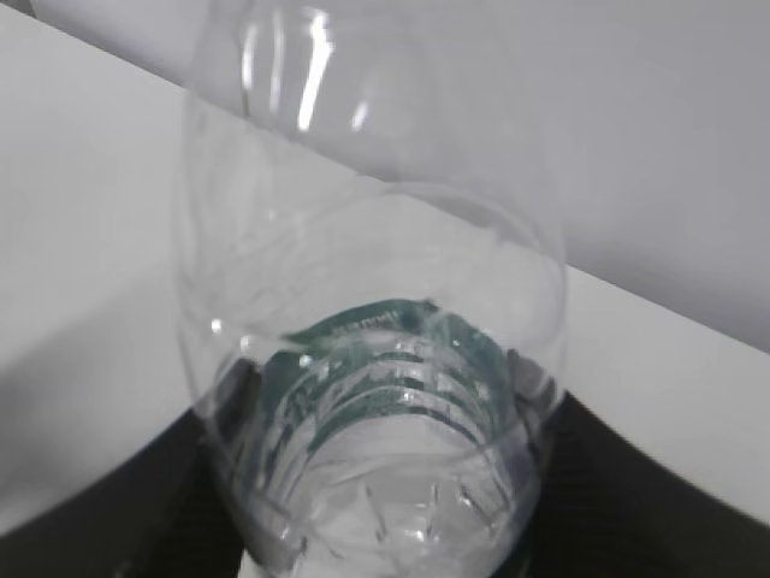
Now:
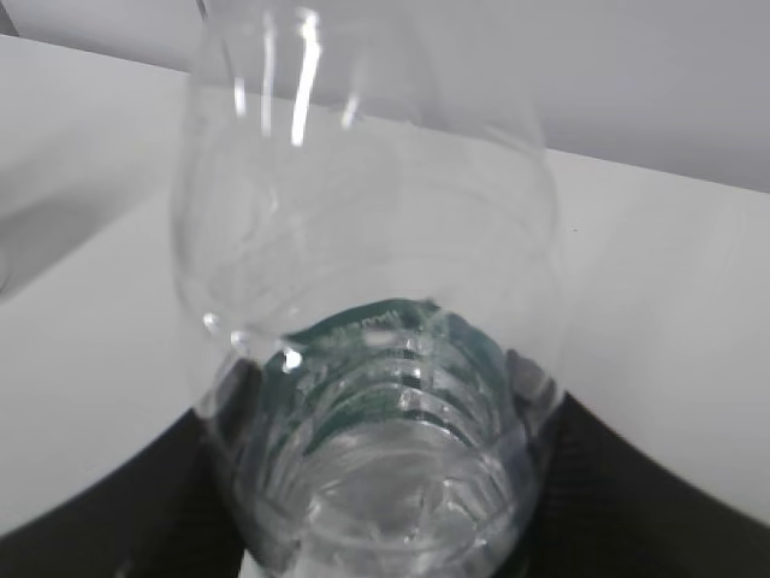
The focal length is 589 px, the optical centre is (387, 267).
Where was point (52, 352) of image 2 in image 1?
[93, 365]
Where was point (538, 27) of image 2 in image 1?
[538, 135]
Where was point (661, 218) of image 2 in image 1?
[614, 318]
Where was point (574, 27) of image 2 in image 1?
[568, 142]
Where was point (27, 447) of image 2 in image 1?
[73, 451]
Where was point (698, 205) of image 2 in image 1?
[645, 311]
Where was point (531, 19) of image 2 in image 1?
[533, 128]
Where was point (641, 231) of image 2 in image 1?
[597, 328]
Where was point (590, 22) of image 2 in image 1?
[581, 142]
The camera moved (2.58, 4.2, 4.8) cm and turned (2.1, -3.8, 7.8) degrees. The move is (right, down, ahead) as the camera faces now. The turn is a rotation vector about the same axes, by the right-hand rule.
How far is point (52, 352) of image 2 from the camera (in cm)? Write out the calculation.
In image 1: (93, 365)
Lens distortion: small
Corrected for the turn = (93, 365) rotated by (-2.1, 3.8, -7.8) degrees = (155, 420)
Parallax in x = 155 − 52 = 103 px
Pixels from centre = 155 − 387 = -232 px
Depth = (focal length × move right − pixels from centre × move ahead) ÷ parallax = (589 × 2.58 − (-232) × 4.8) ÷ 103 = (1519.62 − (-1113.6)) ÷ 103 = 2633.22 ÷ 103 = 25.6 cm
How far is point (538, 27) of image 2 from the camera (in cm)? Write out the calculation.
In image 1: (538, 135)
Lens distortion: small
Corrected for the turn = (538, 135) rotated by (-2.1, 3.8, -7.8) degrees = (561, 133)
Parallax in y = 133 − 27 = 106 px
Pixels from centre = 133 − 267 = -134 px
Depth = (focal length × move down − pixels from centre × move ahead) ÷ parallax = (589 × 4.2 − (-134) × 4.8) ÷ 106 = (2473.8 − (-643.2)) ÷ 106 = 3117 ÷ 106 = 29.4 cm
